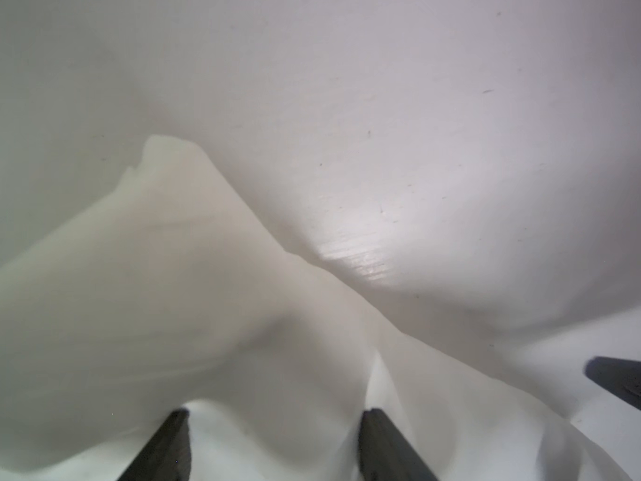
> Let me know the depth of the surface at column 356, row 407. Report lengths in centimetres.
About 10.4 centimetres
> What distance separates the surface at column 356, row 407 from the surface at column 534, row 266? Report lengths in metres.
About 0.118 metres
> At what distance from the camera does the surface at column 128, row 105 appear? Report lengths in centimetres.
About 9.2 centimetres
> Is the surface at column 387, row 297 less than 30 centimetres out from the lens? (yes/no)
Yes
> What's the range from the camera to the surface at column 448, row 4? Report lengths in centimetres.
About 11.0 centimetres
